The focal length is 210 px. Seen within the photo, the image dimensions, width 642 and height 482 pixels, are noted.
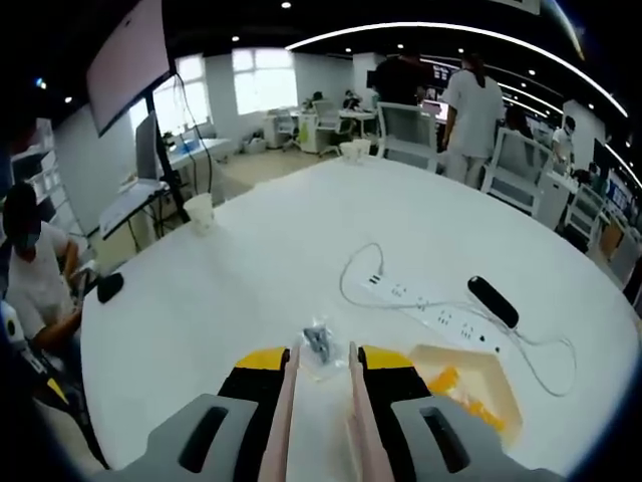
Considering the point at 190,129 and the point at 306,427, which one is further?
the point at 190,129

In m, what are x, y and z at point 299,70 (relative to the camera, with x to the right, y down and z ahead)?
(-0.628, -4.437, 3.903)

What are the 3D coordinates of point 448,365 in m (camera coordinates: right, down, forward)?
(0.151, 0.141, 0.198)

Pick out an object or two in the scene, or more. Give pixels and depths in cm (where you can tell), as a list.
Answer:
- small clear bag (319, 345)
- black remote (493, 301): 25.7 cm
- container (471, 387): 17.3 cm
- table (252, 251): 40.1 cm
- white power strip (416, 299): 29.6 cm

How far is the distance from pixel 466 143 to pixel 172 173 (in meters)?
1.68

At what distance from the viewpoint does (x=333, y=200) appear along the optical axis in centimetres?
54.4

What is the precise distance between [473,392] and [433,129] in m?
1.47

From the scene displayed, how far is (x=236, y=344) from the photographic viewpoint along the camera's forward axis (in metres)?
0.25

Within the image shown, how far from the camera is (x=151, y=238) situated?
1.37m

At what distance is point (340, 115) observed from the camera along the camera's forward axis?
2.92m

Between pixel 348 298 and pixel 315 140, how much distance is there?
370.1 centimetres

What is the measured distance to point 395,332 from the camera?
0.26 m

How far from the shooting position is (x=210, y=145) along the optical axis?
5.619 ft

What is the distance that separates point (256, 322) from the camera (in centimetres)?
28.1

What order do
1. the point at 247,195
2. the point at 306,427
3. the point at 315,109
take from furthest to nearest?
the point at 315,109, the point at 247,195, the point at 306,427

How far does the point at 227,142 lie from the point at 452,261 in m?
2.08

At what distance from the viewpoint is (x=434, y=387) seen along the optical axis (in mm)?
176

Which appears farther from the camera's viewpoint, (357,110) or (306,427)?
(357,110)
